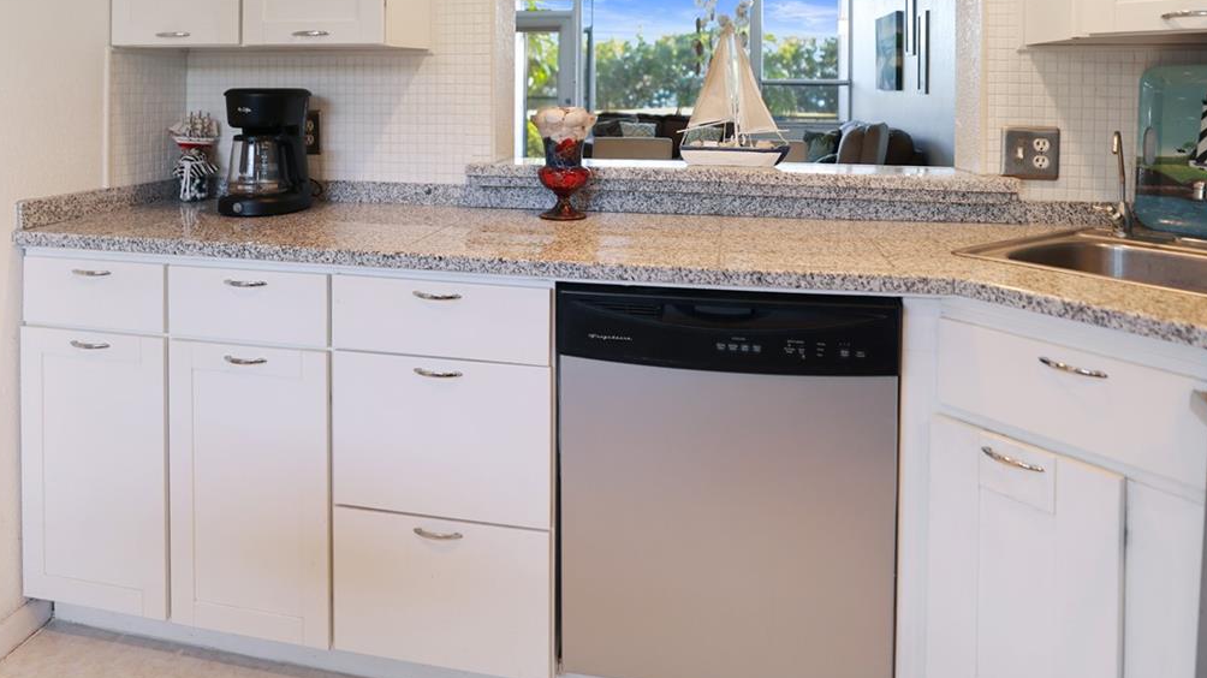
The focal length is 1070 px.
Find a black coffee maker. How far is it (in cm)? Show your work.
Position in the image: (267, 152)
Endpoints: (263, 214), (271, 87)
Span in pixels = √((271 - 263)² + (214 - 87)²) = 127 px
Physical span ≈ 25.4 cm
Distance from the camera = focal length × physical span / span in pixels = 1070 × 25.4 / 127 = 214.0 cm
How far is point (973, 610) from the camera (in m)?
1.488
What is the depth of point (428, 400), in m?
1.705
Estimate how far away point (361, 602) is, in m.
1.751
